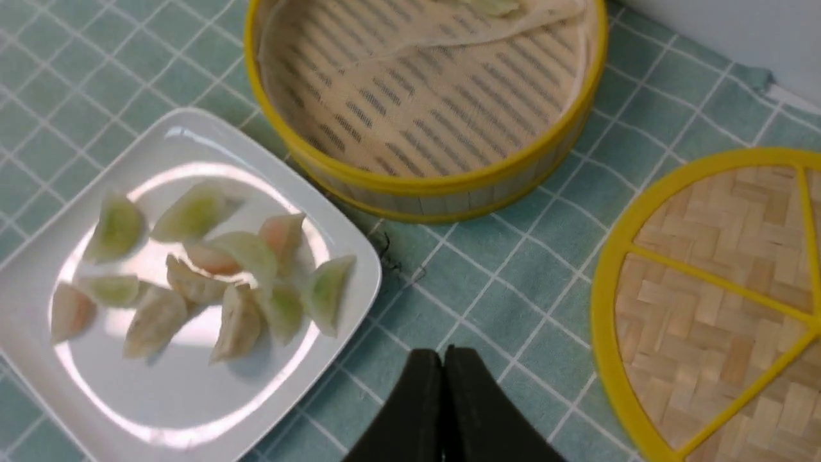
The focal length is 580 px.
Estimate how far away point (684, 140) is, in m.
0.44
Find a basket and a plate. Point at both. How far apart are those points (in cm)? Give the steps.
Basket: pixel (437, 186), depth ~ 37.5 cm
Plate: pixel (192, 397), depth ~ 40.6 cm
Gap across the image ~ 22.2 cm
Depth gap = 40.6 - 37.5 = 3.1 cm
Distance = sqrt(gap across the image**2 + depth gap**2) = sqrt(22.2**2 + 3.1**2) = 22.4 cm
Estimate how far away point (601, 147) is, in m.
0.45
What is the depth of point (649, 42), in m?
0.47
